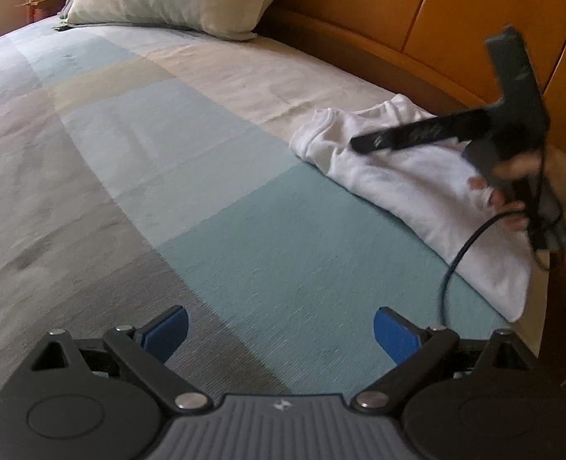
is pixel (x=427, y=139) closer than 490 millimetres to the camera yep
What's the range from the camera to pixel (x=263, y=131) (millimeters)? 330 millimetres or so.
closer to camera: pixel (x=257, y=305) or pixel (x=219, y=80)? Pixel (x=257, y=305), by the look of it.
